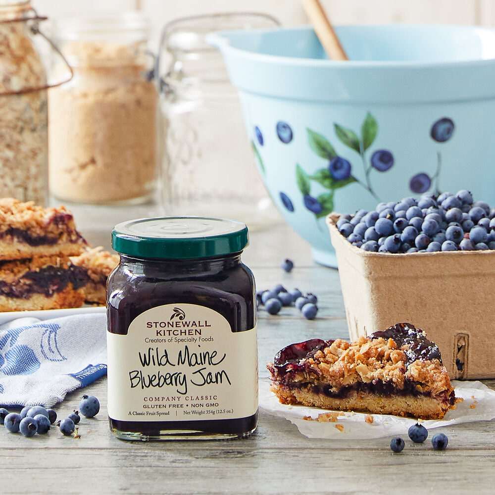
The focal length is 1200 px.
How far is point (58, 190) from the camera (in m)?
1.087
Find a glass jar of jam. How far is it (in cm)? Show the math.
Pixel: (182, 331)
Opposite edges: (180, 217), (184, 438)
Apparent span = √((184 − 180)² + (438 − 217)²) = 221 px
True span ≈ 10.6 cm
Depth = focal length × true span / apparent span = 1200 × 10.6 / 221 = 57.6 cm
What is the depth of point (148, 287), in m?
0.570
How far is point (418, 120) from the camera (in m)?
0.792
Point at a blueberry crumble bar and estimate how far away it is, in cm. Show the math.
Pixel: (366, 375)
Opposite edges: (268, 369), (449, 379)
Apparent span = √((449 − 268)² + (379 − 369)²) = 181 px
True span ≈ 9.3 cm
Depth = focal length × true span / apparent span = 1200 × 9.3 / 181 = 61.7 cm
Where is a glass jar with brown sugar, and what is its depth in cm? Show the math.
Pixel: (105, 113)
Opposite edges: (102, 203), (109, 13)
Apparent span = √((109 − 102)² + (203 − 13)²) = 190 px
True span ≈ 16.7 cm
Depth = focal length × true span / apparent span = 1200 × 16.7 / 190 = 105.5 cm
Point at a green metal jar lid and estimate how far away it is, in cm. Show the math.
Pixel: (179, 237)
Opposite edges: (112, 238), (247, 236)
Apparent span = √((247 − 112)² + (238 − 236)²) = 135 px
True span ≈ 6.5 cm
Depth = focal length × true span / apparent span = 1200 × 6.5 / 135 = 57.8 cm
